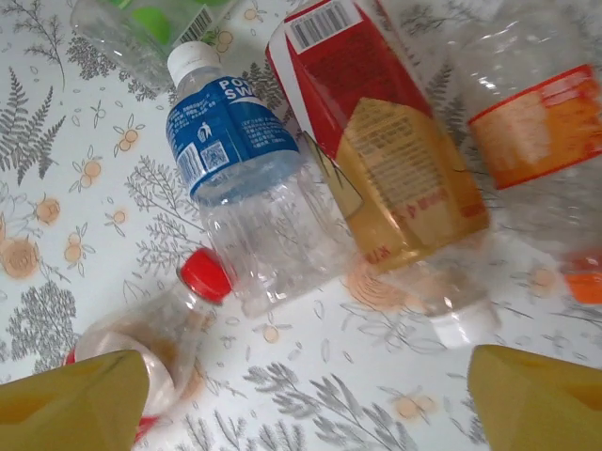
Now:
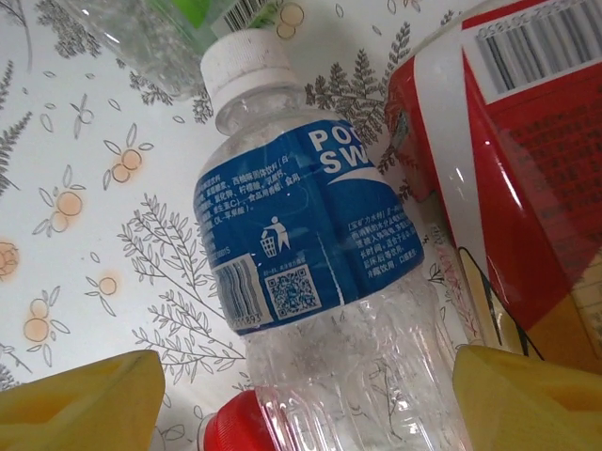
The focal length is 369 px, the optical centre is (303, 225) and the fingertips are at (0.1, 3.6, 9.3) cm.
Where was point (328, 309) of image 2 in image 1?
[233, 163]
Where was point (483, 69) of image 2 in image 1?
[294, 40]
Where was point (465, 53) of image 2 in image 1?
[286, 33]
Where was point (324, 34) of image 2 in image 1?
[245, 47]
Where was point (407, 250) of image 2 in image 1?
[278, 137]
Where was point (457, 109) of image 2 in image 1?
[287, 60]
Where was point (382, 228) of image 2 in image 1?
[261, 126]
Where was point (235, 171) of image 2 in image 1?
[184, 105]
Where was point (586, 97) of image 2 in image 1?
[341, 45]
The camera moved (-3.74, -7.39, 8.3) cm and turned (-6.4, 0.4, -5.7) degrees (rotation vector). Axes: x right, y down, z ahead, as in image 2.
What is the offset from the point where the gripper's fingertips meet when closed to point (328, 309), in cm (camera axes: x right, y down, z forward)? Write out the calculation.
Match in image 1: (233, 163)
Lens distortion: small
Corrected for the turn = (233, 163) rotated by (6.4, -0.4, 5.7) degrees = (237, 113)
Parallax in y = 113 − 309 = -196 px
Pixels from centre = 113 − 225 = -112 px
Depth = (focal length × move down − pixels from centre × move ahead) ÷ parallax = (369 × (-7.39) − (-112) × 8.3) ÷ (-196) = (-2726.91 − (-929.6)) ÷ (-196) = -1797.31 ÷ (-196) = 9.2 cm
Right of the camera = (x − centre x) × depth ÷ focal length = (328 − 303) × 9.2 ÷ 369 = 0.6 cm
Down from the camera = (y − centre y) × depth ÷ focal length = (309 − 225) × 9.2 ÷ 369 = 2.1 cm
From the fingertips = (right, down, depth) − fingertips = (0.6, 2.1, 9.2) − (0.1, 3.6, 9.3) = (0.5, -1.5, -0.1) cm
Is that point where the fingertips would close? maybe
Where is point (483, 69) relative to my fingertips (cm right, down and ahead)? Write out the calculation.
Match in image 1: (294, 40)
Lens distortion: small
Corrected for the turn = (294, 40) rotated by (6.4, -0.4, 5.7) degrees = (313, -15)
Parallax in x = 313 − 483 = -170 px
Pixels from centre = 313 − 303 = 10 px
Depth = (focal length × move right − pixels from centre × move ahead) ÷ parallax = (369 × (-3.74) − 10 × 8.3) ÷ (-170) = (-1380.06 − 83) ÷ (-170) = -1463.06 ÷ (-170) = 8.6 cm
Right of the camera = (x − centre x) × depth ÷ focal length = (483 − 303) × 8.6 ÷ 369 = 4.2 cm
Down from the camera = (y − centre y) × depth ÷ focal length = (69 − 225) × 8.6 ÷ 369 = -3.6 cm
From the fingertips = (right, down, depth) − fingertips = (4.2, -3.6, 8.6) − (0.1, 3.6, 9.3) = (4.1, -7.2, -0.7) cm
Is that point where the fingertips would close? no
